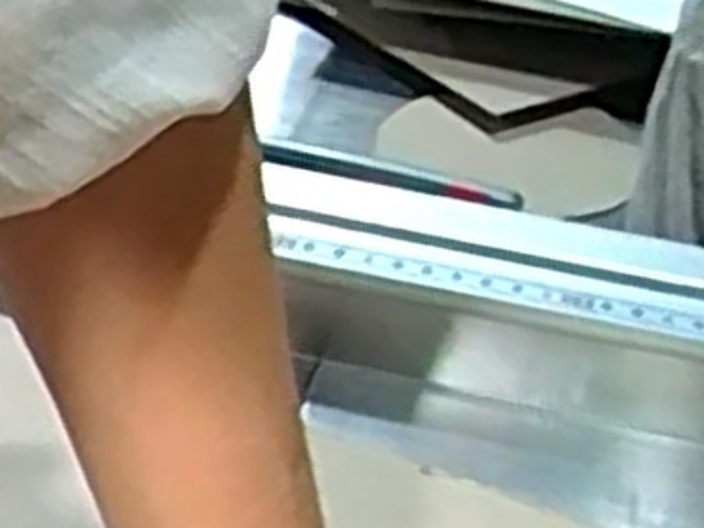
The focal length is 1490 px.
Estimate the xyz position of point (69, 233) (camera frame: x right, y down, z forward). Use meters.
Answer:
(-0.053, -0.006, 0.277)

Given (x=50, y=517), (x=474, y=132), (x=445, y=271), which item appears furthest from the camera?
(x=474, y=132)

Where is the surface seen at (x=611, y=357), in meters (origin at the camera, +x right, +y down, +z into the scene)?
(0.087, 0.031, 0.498)

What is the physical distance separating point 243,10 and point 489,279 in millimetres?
244

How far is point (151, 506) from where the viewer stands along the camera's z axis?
29.2 centimetres

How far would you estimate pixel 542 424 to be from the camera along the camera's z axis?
50.3 cm

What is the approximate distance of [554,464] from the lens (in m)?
0.484

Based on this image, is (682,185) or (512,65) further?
(512,65)

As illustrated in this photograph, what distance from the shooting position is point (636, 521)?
0.467 metres

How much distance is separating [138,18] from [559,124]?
1.610 feet

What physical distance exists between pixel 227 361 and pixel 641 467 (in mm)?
239

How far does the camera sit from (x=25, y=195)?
0.821 feet

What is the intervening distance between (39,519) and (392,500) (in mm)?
104

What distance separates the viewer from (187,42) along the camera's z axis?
0.829 ft

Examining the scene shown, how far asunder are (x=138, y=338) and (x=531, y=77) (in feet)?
1.542

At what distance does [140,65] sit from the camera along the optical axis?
25.0 centimetres

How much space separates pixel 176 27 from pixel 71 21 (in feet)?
0.058

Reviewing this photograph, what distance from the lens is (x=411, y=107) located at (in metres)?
0.701

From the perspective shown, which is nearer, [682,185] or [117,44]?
[117,44]

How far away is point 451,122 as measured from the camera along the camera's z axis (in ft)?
2.277

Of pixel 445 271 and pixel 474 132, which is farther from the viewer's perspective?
pixel 474 132

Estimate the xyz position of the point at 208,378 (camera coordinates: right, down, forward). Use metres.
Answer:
(-0.028, 0.022, 0.286)

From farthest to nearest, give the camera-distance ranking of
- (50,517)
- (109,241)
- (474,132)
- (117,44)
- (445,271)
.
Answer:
(474,132), (445,271), (50,517), (109,241), (117,44)
